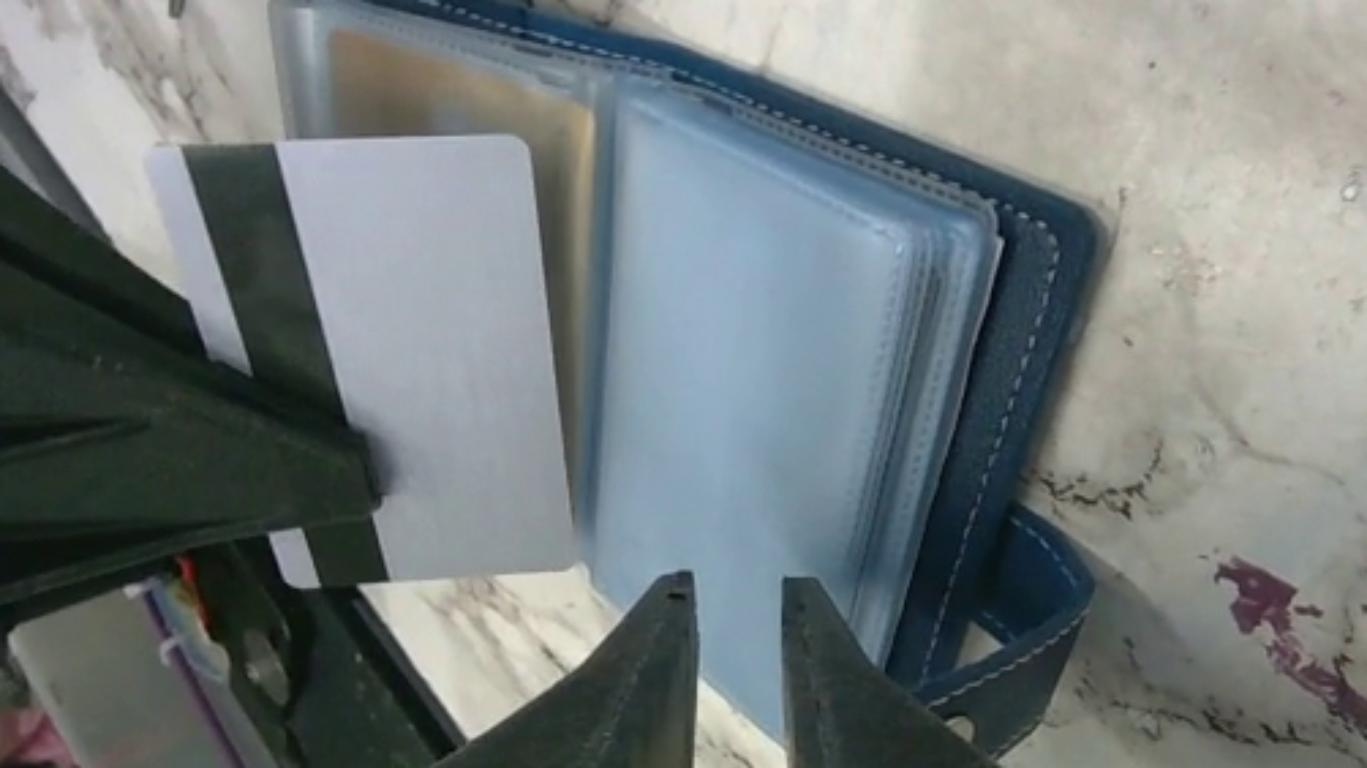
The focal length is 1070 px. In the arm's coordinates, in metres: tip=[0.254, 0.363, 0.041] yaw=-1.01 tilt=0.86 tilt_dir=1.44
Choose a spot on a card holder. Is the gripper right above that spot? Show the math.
Card holder: pixel (998, 567)
Going straight down, the gripper lands at: (806, 563)
Error right in the picture ≈ 0.025 m
Error up in the picture ≈ 0.003 m
Picture right, in the arm's axes = (cos(yaw), sin(yaw)) = (cos(-1.01), sin(-1.01)) = (0.532, -0.847)
Picture up, in the arm's axes = (-sin(yaw), cos(yaw)) = (0.847, 0.532)
Move = error right × picture right + error up × picture up = 0.025 × (0.532, -0.847) + 0.003 × (0.847, 0.532) = (0.016, -0.020) m
Target = tip + move = (0.254, 0.363) + (0.016, -0.020) = (0.270, 0.343) m
Length of the move = √(0.016² + (-0.020)²) = 0.026 m
Lined up (within 0.02 m)? 0.026 ≥ 0.02, so no
